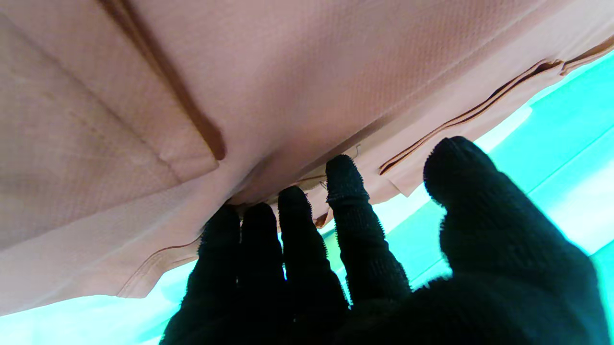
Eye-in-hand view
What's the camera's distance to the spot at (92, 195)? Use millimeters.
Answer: About 75 mm.
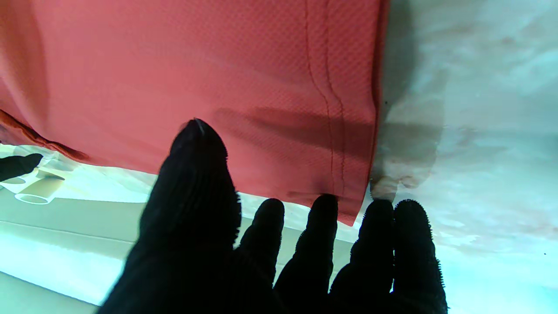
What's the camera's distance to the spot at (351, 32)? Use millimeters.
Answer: About 72 mm.
